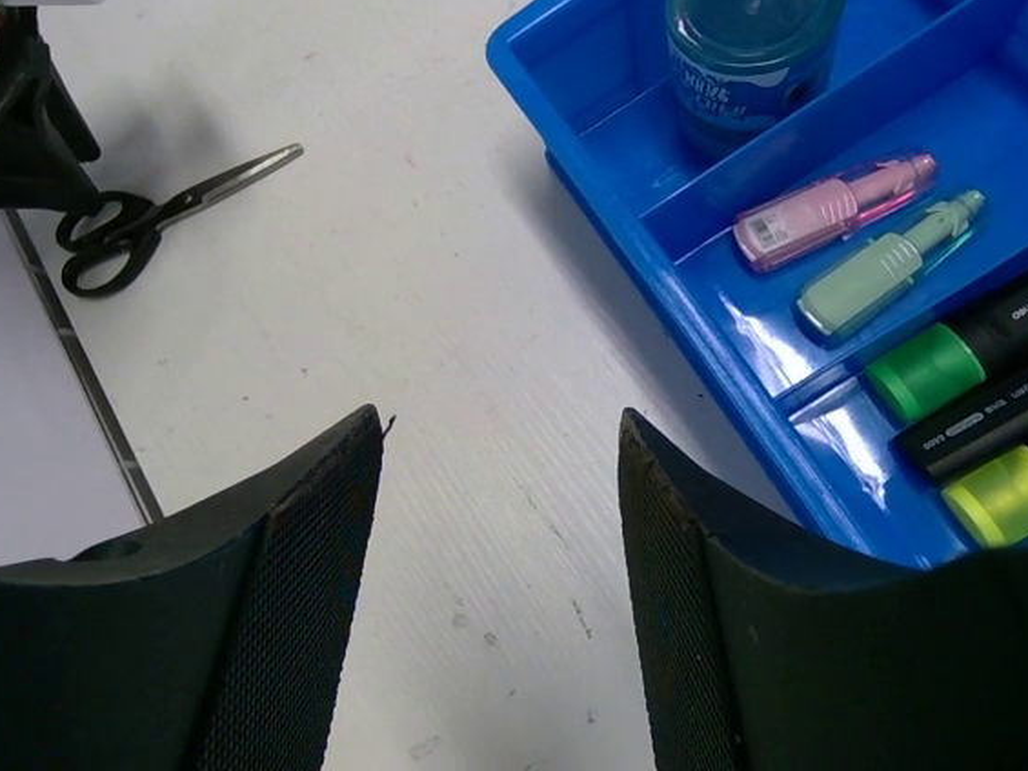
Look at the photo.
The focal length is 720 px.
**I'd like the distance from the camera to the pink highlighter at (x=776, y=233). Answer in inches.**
It's 11.4in away.

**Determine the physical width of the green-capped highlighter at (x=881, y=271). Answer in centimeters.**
Just about 2.2cm.

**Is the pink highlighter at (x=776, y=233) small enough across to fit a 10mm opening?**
No.

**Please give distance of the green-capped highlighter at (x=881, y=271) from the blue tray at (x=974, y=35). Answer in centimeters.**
Looks like 9.8cm.

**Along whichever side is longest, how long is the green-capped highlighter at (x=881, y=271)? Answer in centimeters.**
Maybe 8.5cm.

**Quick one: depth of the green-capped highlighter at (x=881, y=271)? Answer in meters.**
The camera is 0.276m from the green-capped highlighter at (x=881, y=271).

